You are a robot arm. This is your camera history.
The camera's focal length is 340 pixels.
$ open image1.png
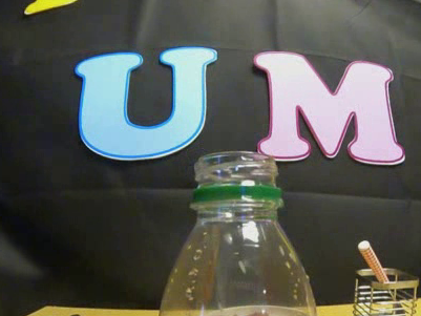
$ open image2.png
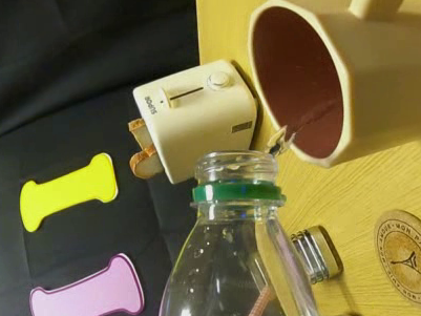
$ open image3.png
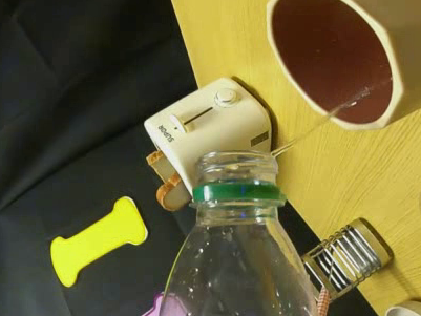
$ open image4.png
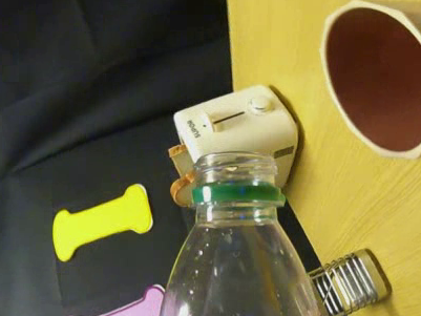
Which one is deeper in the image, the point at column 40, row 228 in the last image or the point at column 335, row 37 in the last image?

The point at column 40, row 228 in the last image

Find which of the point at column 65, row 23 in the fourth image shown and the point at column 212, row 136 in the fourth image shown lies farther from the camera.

The point at column 65, row 23 in the fourth image shown

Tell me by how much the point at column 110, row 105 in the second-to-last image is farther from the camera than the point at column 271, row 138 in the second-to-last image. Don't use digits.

Four hundred eighty-five millimetres

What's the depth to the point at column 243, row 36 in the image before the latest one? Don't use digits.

Four hundred sixty-eight millimetres

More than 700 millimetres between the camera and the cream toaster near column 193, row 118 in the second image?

No

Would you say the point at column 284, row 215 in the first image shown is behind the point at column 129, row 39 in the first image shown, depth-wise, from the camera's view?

No

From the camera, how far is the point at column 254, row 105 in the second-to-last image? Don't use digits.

Four hundred ninety-seven millimetres

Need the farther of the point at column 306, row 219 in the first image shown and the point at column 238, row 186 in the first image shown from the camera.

The point at column 306, row 219 in the first image shown

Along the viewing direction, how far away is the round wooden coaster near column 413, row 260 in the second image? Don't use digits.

Two hundred fifty-three millimetres

